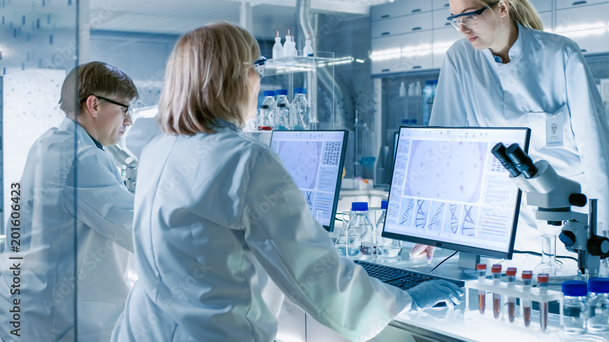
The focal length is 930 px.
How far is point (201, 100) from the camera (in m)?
2.03
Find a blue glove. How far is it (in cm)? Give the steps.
Position in the image: (434, 293)
Endpoints: (411, 297), (461, 290)
Size in the image = √((461 - 411)² + (297 - 290)²) = 50 px
Physical size ≈ 11.6 cm
Depth = focal length · physical size / size in the image = 930 · 11.6 / 50 = 215.8 cm
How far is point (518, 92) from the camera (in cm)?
284.6
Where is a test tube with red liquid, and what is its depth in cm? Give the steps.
Position in the image: (526, 291)
Endpoints: (526, 271), (526, 326)
Size in the image = 326 - 271 = 55 px
Physical size ≈ 11.9 cm
Depth = focal length · physical size / size in the image = 930 · 11.9 / 55 = 201.2 cm
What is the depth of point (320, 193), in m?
2.88
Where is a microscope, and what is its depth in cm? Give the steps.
Position in the image: (558, 205)
Endpoints: (501, 143), (602, 258)
Size in the image = √((602 - 501)² + (258 - 143)²) = 153 px
Physical size ≈ 34.6 cm
Depth = focal length · physical size / size in the image = 930 · 34.6 / 153 = 210.3 cm
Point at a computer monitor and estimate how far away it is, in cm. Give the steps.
Position in the image: (454, 190)
Endpoints: (397, 147), (515, 234)
Size in the image = √((515 - 397)² + (234 - 147)²) = 147 px
Physical size ≈ 37.7 cm
Depth = focal length · physical size / size in the image = 930 · 37.7 / 147 = 238.5 cm
